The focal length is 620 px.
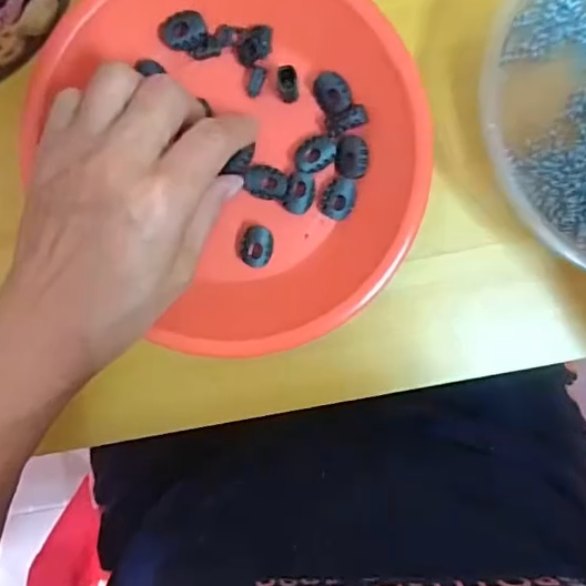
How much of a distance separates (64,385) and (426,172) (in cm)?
19.6

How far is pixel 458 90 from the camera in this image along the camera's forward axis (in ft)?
1.083

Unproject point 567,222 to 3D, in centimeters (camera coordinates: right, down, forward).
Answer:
(14.5, -3.7, 32.6)

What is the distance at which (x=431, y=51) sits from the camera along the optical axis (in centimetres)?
33.0

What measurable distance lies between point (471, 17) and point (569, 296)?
0.523 feet

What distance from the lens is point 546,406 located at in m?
0.429

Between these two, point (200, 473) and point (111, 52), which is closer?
point (111, 52)

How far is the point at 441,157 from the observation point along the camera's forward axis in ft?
1.125

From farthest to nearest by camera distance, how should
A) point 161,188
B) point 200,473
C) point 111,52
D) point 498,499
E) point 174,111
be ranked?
point 200,473, point 498,499, point 111,52, point 174,111, point 161,188

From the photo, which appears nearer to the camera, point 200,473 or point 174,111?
point 174,111

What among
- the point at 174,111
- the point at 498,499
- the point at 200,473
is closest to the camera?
the point at 174,111

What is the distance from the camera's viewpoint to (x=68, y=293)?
251mm

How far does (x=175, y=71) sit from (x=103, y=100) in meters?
0.066

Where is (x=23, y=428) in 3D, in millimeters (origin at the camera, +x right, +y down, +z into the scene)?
(-112, 57, 258)

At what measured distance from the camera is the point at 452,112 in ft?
1.098

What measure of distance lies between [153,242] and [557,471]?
29.8cm

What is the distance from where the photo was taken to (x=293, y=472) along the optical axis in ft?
1.322

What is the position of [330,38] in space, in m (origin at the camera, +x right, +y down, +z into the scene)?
(0.019, -0.129, 0.313)

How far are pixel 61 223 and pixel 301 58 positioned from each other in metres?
0.150

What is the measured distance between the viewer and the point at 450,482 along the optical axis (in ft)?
1.253

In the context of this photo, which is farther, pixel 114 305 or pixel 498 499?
pixel 498 499

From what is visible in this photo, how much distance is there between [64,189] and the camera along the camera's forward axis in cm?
25.8
